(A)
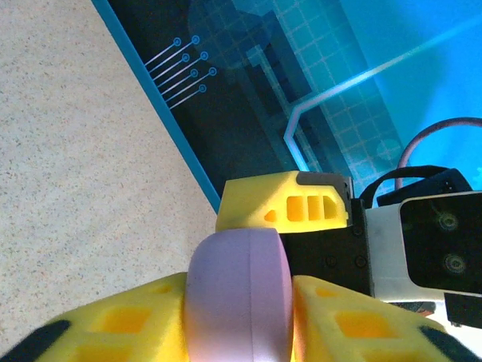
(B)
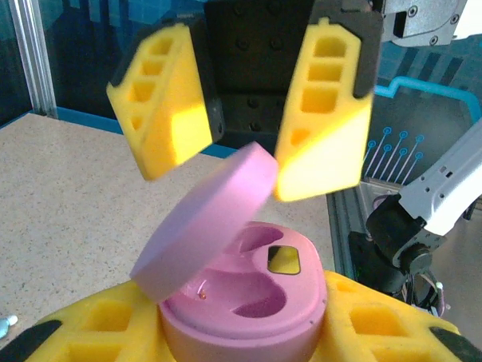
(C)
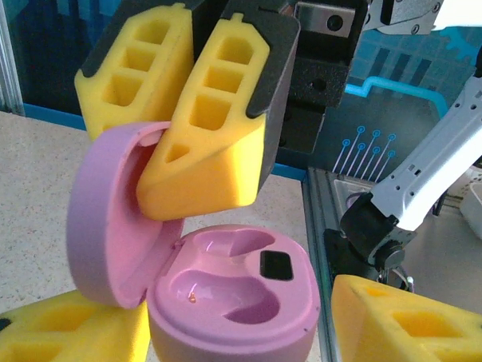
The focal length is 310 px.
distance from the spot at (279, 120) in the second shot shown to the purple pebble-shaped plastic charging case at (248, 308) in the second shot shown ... 11.4 centimeters
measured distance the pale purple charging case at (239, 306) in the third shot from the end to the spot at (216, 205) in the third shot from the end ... 66.0 centimeters
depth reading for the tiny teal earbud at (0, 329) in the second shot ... 33.5 centimeters
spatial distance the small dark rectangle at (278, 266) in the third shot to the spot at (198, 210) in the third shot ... 2.6 centimeters
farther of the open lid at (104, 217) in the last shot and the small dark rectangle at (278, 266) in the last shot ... the small dark rectangle
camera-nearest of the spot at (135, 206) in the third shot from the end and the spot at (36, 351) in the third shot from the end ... the spot at (36, 351) in the third shot from the end
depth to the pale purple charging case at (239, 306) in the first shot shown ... 7.4 centimeters
